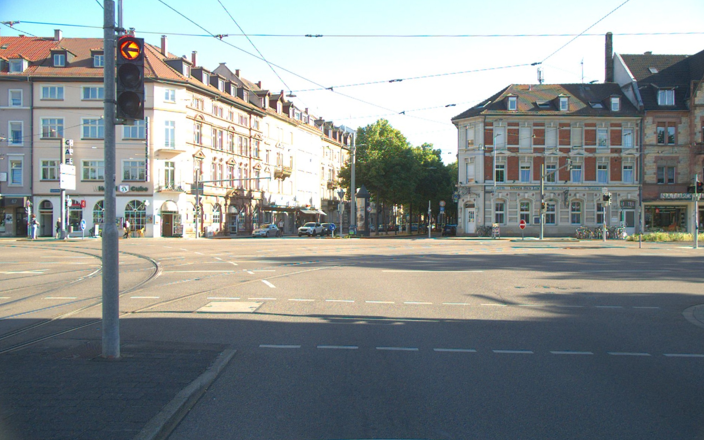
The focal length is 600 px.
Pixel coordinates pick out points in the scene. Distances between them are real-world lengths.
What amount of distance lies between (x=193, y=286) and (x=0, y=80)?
180 feet

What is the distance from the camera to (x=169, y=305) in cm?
979

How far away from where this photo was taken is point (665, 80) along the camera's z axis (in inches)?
2341

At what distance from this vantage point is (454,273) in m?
16.2

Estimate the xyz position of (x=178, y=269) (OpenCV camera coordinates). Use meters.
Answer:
(-4.83, 1.32, 16.70)

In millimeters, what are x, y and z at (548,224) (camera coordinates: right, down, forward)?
(18971, 456, 57715)

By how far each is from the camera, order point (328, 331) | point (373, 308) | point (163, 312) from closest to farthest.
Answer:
point (328, 331)
point (163, 312)
point (373, 308)

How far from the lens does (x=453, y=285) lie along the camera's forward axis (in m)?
13.5

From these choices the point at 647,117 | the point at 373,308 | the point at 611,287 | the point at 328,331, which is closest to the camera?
the point at 328,331

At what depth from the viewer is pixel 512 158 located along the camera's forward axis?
2275 inches

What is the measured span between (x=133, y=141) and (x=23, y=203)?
447 inches

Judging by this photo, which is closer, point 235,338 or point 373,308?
point 235,338

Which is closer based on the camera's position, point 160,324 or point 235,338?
point 235,338

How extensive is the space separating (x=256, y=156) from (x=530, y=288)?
63.9 metres

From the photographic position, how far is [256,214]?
75339 mm

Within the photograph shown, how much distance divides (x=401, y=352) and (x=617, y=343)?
291cm

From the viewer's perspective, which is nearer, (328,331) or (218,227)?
(328,331)

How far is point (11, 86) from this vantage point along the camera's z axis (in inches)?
2252

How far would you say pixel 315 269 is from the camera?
16.9 m

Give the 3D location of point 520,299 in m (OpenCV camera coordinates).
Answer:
(3.25, 1.47, 11.58)

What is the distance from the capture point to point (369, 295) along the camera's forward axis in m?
11.4

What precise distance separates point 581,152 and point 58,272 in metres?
52.0

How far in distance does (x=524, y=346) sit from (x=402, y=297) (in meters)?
4.17
